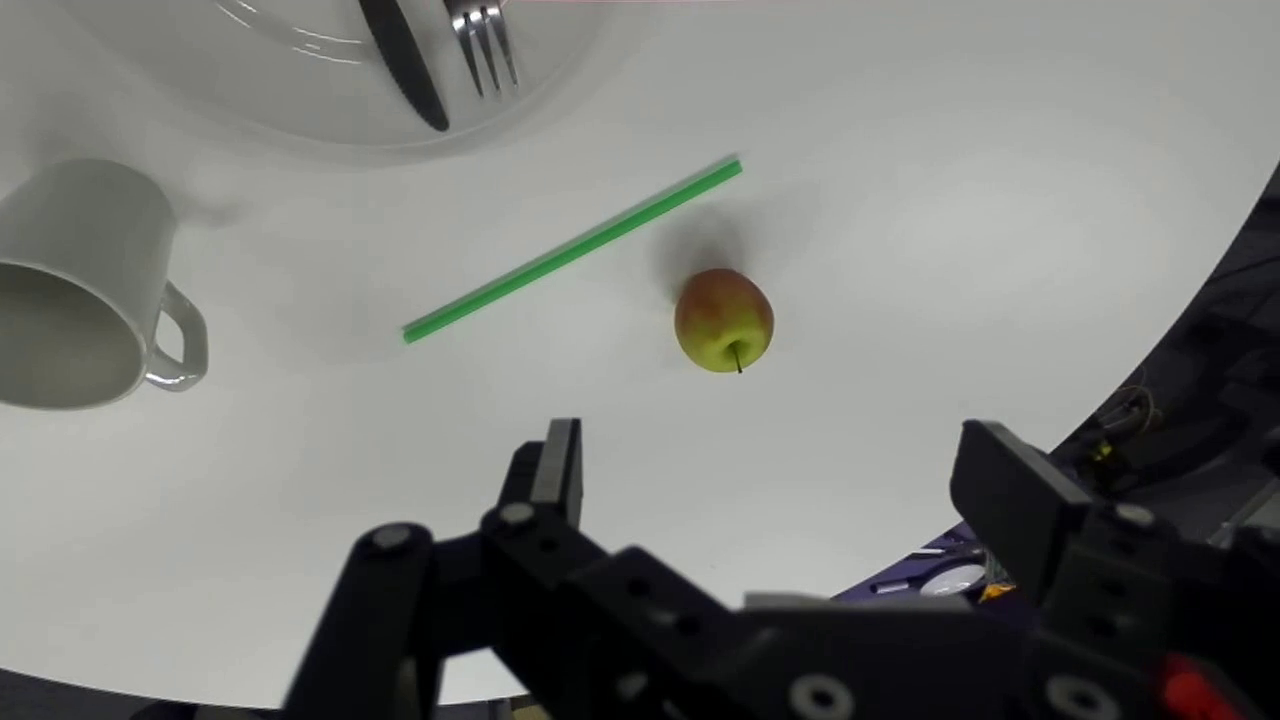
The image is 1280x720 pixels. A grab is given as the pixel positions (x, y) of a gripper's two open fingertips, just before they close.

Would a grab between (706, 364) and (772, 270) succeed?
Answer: Yes

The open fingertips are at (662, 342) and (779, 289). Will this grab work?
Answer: Yes

